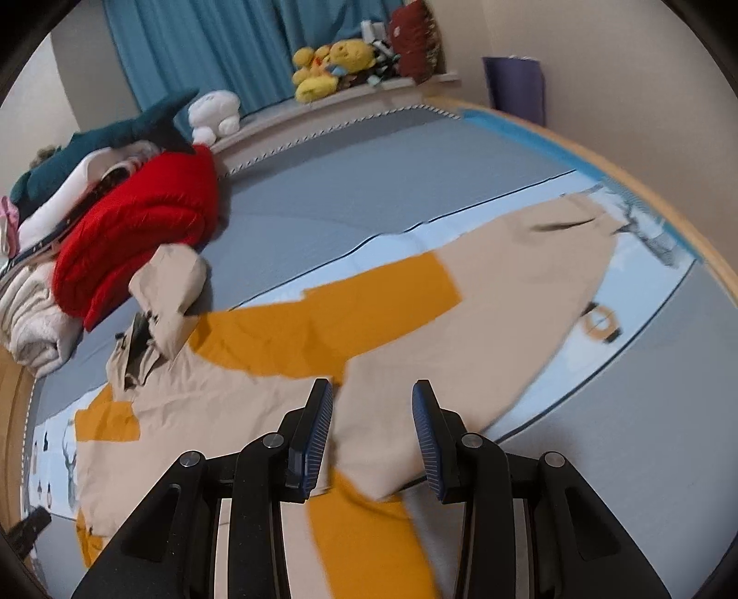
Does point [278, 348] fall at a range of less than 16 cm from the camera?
No.

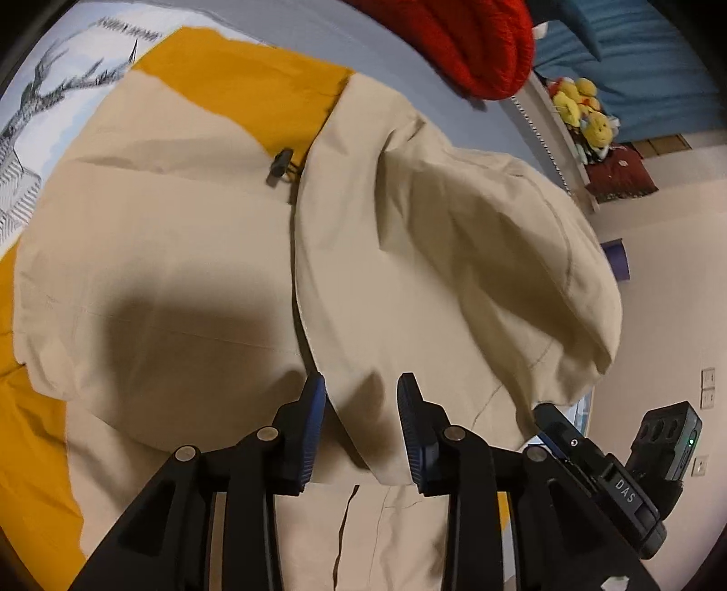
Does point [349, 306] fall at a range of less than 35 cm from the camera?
Yes.

